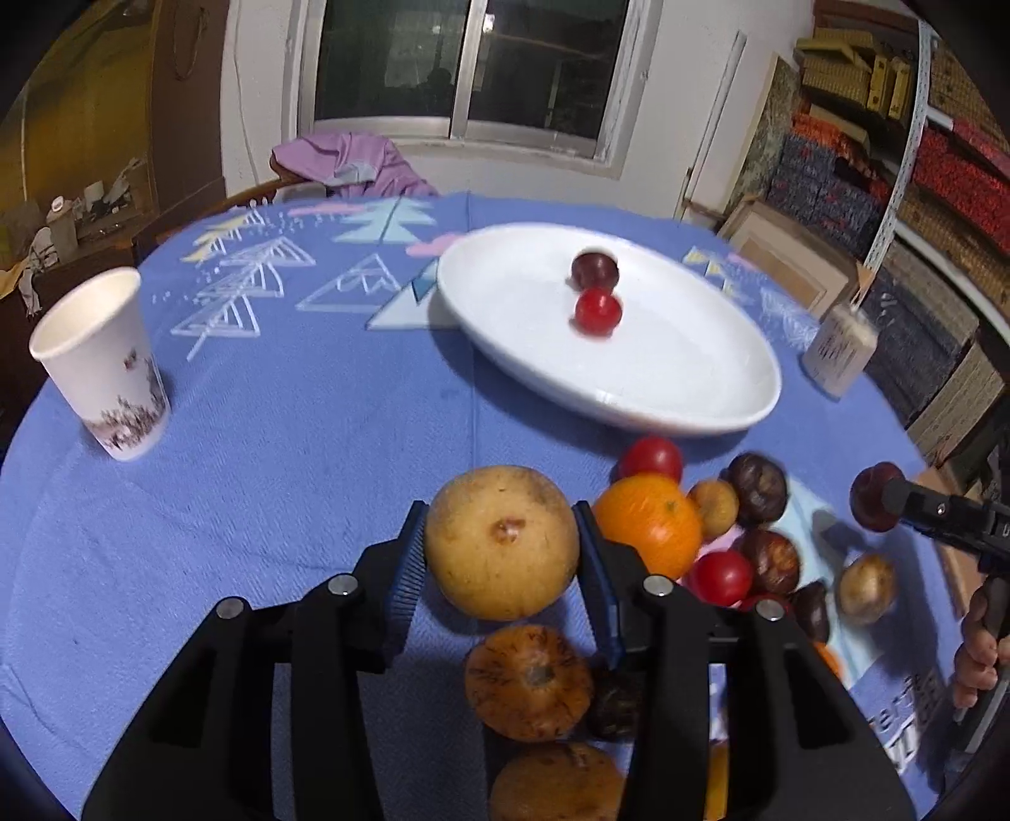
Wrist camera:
Operator: A helper must lay a rope straight from the camera to one object. Which requires the shortest rope, the large yellow-brown round fruit at (502, 544) or the red fruit at (597, 312)?
Robot: the large yellow-brown round fruit
Operator: Working up from the photo's lower edge, would the red fruit at (597, 312) be met later than the large yellow-brown round fruit at (502, 544)?
Robot: yes
